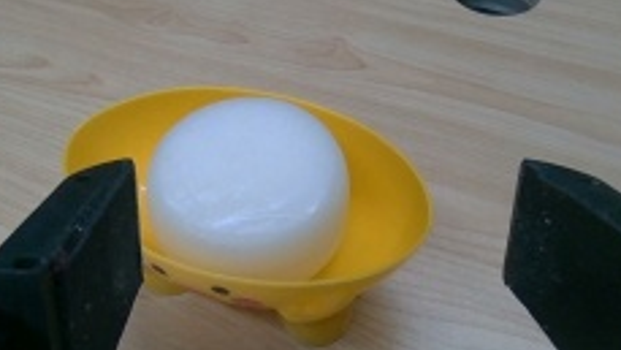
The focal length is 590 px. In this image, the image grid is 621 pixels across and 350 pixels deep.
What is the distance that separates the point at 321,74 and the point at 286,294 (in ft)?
0.527

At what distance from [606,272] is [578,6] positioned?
0.958 feet

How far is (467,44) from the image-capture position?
31.5 cm

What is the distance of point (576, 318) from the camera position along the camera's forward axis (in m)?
0.089

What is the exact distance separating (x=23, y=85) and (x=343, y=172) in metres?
0.210

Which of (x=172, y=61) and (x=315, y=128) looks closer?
(x=315, y=128)

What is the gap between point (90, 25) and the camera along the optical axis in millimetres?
341

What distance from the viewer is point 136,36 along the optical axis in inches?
13.05

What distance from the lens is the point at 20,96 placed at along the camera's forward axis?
303 mm

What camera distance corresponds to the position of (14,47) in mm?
330

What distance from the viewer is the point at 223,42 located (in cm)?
32.6

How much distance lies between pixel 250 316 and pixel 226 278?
0.190 feet

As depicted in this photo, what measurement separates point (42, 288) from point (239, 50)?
26.7cm

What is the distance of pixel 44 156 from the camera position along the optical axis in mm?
275

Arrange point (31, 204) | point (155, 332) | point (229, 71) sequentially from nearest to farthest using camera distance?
point (155, 332), point (31, 204), point (229, 71)

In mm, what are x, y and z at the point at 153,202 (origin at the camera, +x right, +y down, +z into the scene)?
(-50, 9, 183)

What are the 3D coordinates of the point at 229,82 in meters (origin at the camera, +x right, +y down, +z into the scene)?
(-0.042, -0.048, 0.304)

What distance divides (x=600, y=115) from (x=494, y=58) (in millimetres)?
58

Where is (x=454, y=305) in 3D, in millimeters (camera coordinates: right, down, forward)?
(53, 48, 221)

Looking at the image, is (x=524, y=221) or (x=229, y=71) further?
(x=229, y=71)

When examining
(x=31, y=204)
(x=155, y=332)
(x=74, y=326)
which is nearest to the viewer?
(x=74, y=326)

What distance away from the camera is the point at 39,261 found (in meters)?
0.068

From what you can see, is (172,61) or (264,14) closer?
(172,61)
